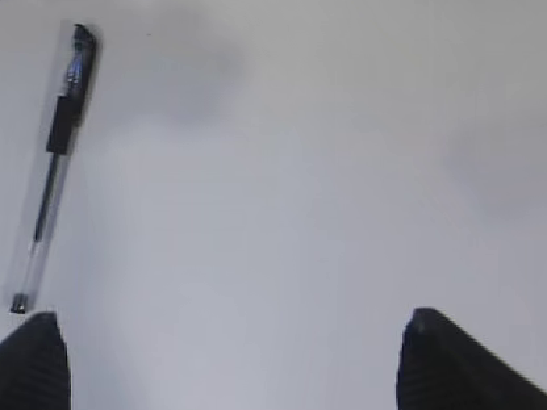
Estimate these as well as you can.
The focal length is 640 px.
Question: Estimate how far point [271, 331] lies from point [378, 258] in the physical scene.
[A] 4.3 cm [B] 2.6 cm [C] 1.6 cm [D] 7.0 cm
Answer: D

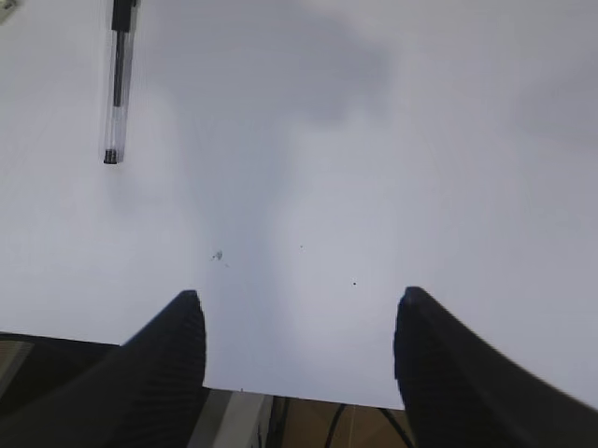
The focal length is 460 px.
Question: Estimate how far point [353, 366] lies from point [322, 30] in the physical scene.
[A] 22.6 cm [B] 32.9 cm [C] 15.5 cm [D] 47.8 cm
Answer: A

